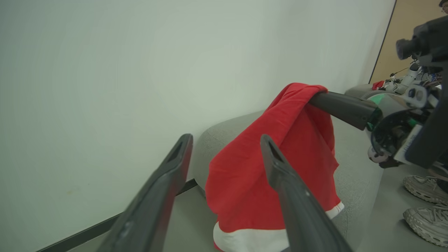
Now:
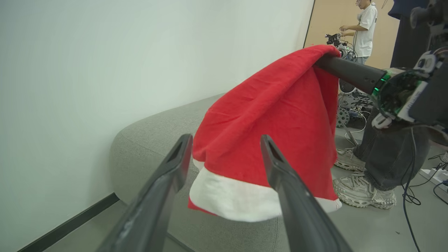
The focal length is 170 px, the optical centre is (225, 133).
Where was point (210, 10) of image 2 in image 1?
[288, 27]
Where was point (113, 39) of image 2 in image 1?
[211, 57]
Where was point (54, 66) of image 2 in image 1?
[172, 77]
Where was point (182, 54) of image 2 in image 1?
[259, 68]
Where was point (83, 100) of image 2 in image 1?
[185, 103]
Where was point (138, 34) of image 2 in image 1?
[229, 52]
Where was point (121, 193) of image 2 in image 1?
[200, 180]
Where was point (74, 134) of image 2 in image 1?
[174, 129]
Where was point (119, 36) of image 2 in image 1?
[216, 54]
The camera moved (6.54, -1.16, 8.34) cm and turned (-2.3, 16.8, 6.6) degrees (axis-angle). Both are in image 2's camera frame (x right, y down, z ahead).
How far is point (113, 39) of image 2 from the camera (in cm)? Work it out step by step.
Same point in image 1: (211, 57)
Lens distortion: too large to triangulate
Estimated depth ≈ 45.4 cm
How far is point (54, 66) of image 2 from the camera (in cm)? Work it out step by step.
Same point in image 1: (172, 77)
Lens distortion: too large to triangulate
Estimated depth ≈ 36.9 cm
